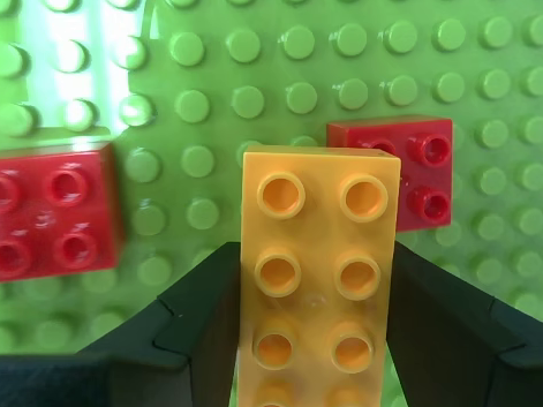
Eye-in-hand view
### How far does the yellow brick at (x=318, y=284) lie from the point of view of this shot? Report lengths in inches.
4 in

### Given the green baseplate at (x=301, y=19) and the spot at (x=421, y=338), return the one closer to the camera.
the spot at (x=421, y=338)

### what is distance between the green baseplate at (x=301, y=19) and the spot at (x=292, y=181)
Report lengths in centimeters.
7 cm

